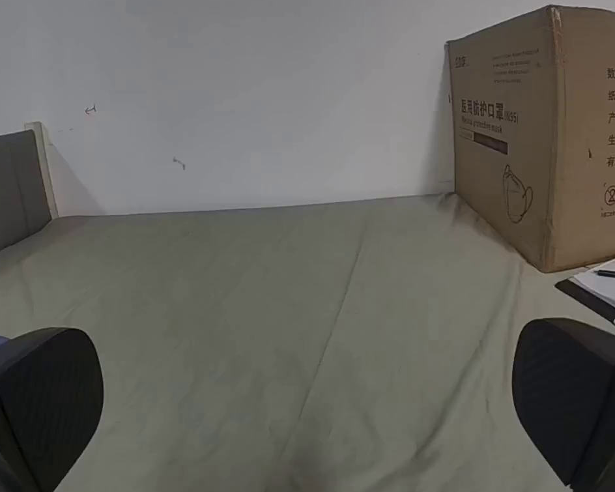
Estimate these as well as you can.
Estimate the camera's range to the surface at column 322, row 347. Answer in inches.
21

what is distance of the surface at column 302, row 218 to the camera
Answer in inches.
42

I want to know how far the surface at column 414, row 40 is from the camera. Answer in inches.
39

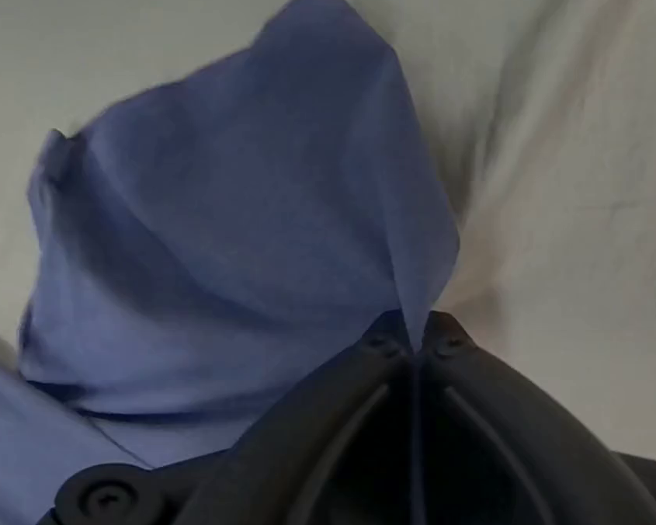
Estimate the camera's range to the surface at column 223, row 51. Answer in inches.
6

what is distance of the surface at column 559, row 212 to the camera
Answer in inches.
5

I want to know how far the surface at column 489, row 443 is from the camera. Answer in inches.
3

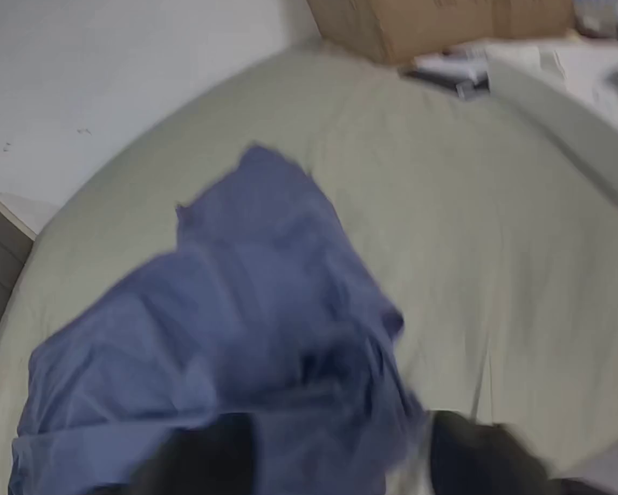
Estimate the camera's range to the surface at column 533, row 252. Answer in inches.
8

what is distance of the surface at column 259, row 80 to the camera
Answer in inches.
30

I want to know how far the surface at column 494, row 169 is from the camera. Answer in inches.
10

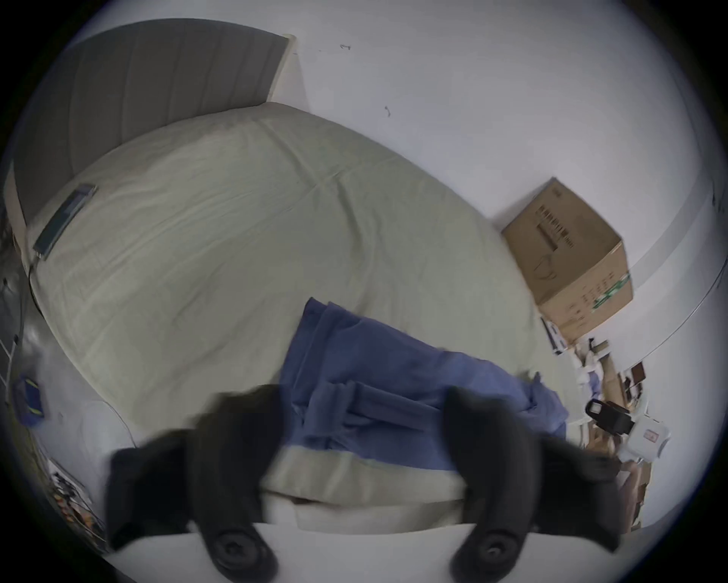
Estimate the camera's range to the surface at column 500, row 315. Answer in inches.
18

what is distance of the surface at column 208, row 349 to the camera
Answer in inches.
7

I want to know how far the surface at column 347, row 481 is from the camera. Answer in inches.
6

